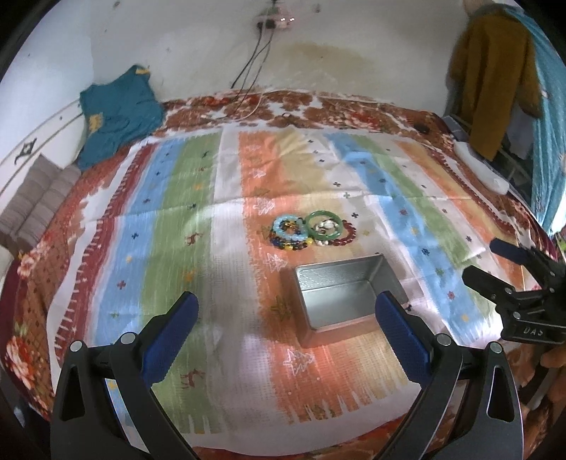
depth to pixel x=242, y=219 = 42 cm
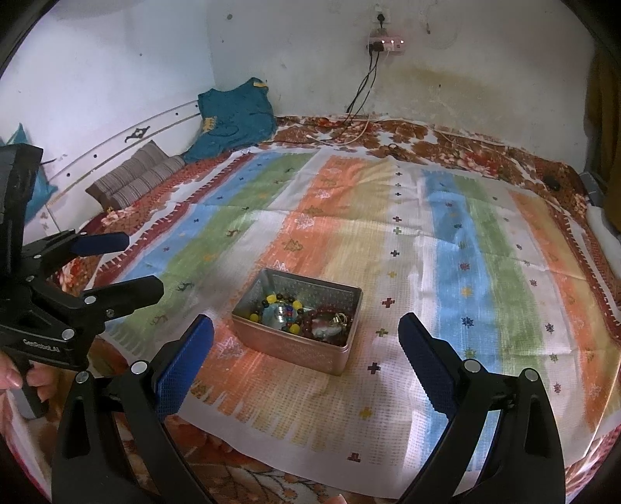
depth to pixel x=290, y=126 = 102 cm
